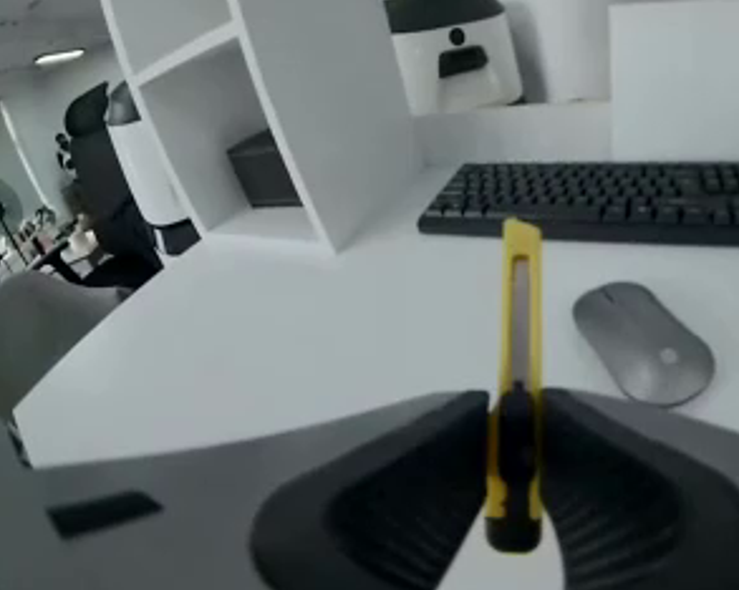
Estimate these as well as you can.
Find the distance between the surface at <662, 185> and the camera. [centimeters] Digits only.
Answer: 27.5
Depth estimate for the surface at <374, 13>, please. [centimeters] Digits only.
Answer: 41.2
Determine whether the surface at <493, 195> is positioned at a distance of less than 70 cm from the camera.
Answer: Yes
